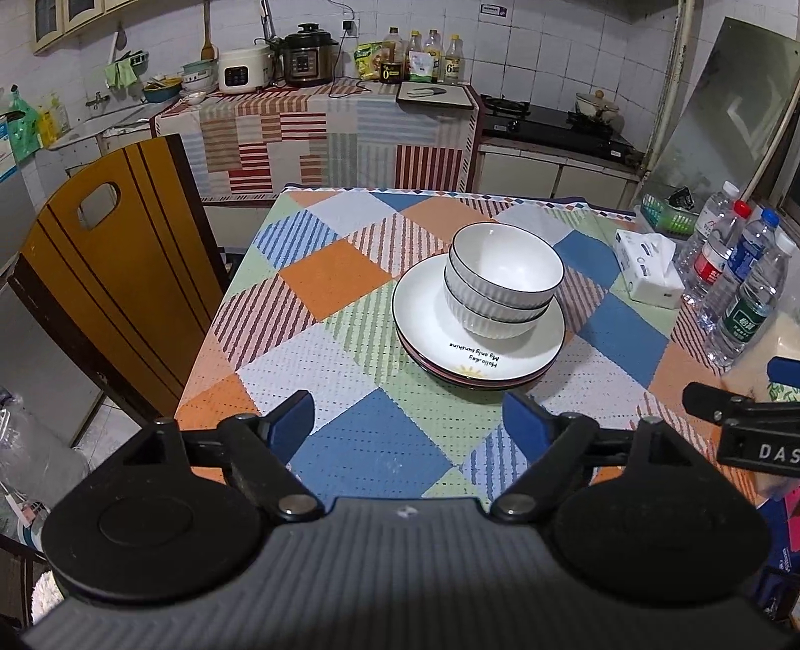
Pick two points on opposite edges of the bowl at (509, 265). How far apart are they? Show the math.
Actual size ≈ 11.9 cm
Edges: (454, 236), (555, 289)
Size in pixels = √((555 − 454)² + (289 − 236)²) = 114 px
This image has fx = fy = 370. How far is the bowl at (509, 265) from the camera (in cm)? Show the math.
Depth = focal length × actual size / size in pixels = 370 × 11.9 / 114 = 38.6 cm
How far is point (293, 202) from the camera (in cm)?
66.7
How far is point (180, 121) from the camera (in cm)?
120.4
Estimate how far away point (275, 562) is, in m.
0.04
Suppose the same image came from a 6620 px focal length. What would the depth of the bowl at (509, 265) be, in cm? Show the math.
Depth = focal length × actual size / size in pixels = 6620 × 11.9 / 114 = 691.0 cm
